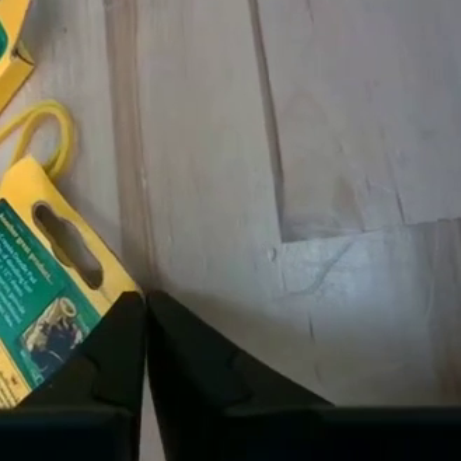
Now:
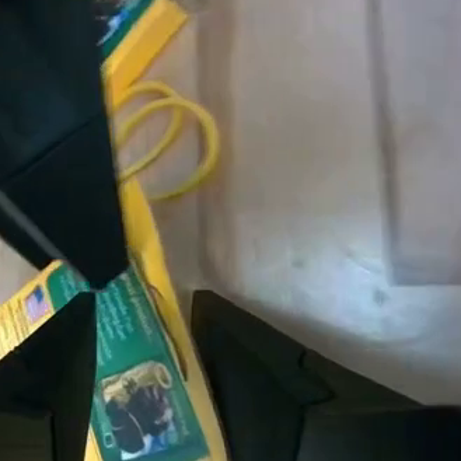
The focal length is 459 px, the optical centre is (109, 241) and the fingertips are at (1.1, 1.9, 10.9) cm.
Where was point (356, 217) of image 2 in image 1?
[250, 182]
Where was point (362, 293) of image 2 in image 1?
[257, 252]
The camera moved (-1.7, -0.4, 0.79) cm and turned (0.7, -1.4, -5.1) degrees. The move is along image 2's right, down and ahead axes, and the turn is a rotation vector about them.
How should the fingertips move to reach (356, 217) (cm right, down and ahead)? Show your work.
Match in image 1: (250, 182)
Lens distortion: small
Corrected for the turn = (250, 182) rotated by (-0.7, 1.4, 5.1) degrees = (267, 201)
Shift in x = 267 - 356 = -89 px
Pixels from centre = 267 - 109 = 158 px
Depth = (focal length * move right - pixels from centre * move ahead) / shift = (459 * (-1.7) - 158 * 0.79) / (-89) = (-780.3 - 124.82) / (-89) = -905.12 / (-89) = 10.2 cm
Right of the camera = (x - centre x) * depth / focal length = (356 - 109) * 10.2 / 459 = 5.5 cm
Down from the camera = (y - centre y) * depth / focal length = (217 - 241) * 10.2 / 459 = -0.5 cm
Offset = (right, down, depth) - fingertips = (5.5, -0.5, 10.2) - (1.1, 1.9, 10.9) = (4.4, -2.4, -0.7) cm
Between the fingers? no
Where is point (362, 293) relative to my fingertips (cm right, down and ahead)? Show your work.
Match in image 1: (257, 252)
Lens distortion: small
Corrected for the turn = (257, 252) rotated by (-0.7, 1.4, 5.1) degrees = (268, 271)
Shift in x = 268 - 362 = -94 px
Pixels from centre = 268 - 109 = 159 px
Depth = (focal length * move right - pixels from centre * move ahead) / shift = (459 * (-1.7) - 159 * 0.79) / (-94) = (-780.3 - 125.61) / (-94) = -905.91 / (-94) = 9.6 cm
Right of the camera = (x - centre x) * depth / focal length = (362 - 109) * 9.6 / 459 = 5.3 cm
Down from the camera = (y - centre y) * depth / focal length = (293 - 241) * 9.6 / 459 = 1.1 cm
Offset = (right, down, depth) - fingertips = (5.3, 1.1, 9.6) - (1.1, 1.9, 10.9) = (4.2, -0.8, -1.3) cm
Between the fingers? maybe
